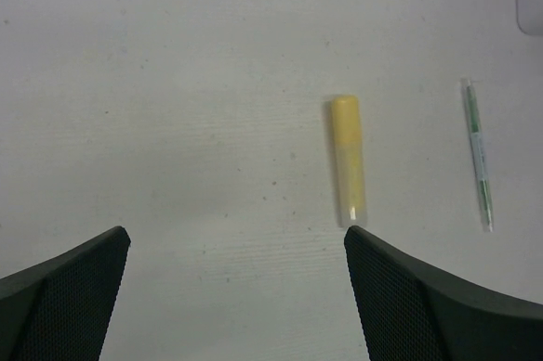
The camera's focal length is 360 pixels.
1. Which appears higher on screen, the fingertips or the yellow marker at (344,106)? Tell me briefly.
In the camera image, the yellow marker at (344,106) appears higher than the fingertips.
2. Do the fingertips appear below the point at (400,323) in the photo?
No.
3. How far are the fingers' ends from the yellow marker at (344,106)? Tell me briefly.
Looks like 0.209 m.
